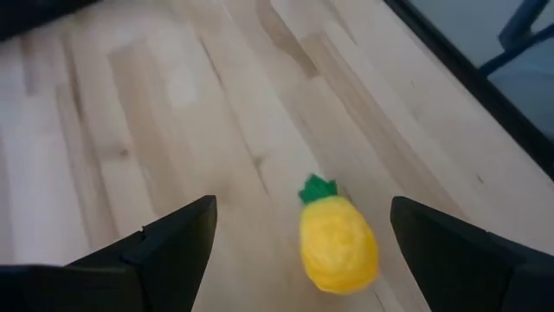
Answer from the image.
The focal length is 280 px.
estimated width of the fruit - 4cm
camera depth of the fruit - 16cm
